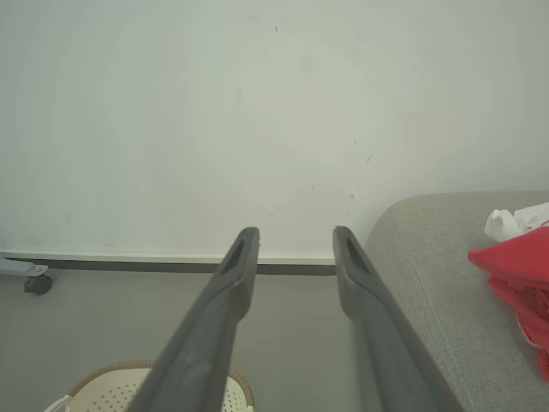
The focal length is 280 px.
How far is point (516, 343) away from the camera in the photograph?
20.8cm

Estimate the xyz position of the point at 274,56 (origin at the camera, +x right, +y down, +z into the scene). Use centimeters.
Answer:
(0.0, -27.5, 53.4)

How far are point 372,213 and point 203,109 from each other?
0.436 meters

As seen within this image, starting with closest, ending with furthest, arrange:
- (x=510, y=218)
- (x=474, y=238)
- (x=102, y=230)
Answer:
(x=510, y=218), (x=474, y=238), (x=102, y=230)

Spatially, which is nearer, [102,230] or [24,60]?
[24,60]

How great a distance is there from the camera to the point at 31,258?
0.920 metres

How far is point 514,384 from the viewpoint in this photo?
186 mm

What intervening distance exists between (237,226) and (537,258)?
0.629m

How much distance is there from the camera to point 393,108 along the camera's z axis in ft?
1.751

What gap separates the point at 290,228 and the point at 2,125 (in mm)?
732

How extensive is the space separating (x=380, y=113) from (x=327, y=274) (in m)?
0.442

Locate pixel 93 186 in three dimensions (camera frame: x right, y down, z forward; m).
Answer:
(-0.461, -0.047, 0.757)

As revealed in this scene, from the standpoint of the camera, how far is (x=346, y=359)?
0.557m

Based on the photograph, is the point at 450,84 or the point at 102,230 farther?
the point at 102,230

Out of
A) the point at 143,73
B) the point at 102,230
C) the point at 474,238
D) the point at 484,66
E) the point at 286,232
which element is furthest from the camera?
the point at 102,230

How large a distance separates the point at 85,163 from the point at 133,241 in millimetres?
235

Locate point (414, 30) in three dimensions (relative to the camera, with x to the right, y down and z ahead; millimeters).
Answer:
(238, -302, 468)

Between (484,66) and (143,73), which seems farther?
(143,73)

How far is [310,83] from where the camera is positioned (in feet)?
1.784

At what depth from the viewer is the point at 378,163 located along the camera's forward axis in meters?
0.590

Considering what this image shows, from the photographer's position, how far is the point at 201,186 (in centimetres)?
70.1

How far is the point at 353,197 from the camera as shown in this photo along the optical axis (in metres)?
0.638

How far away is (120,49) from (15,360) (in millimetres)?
749
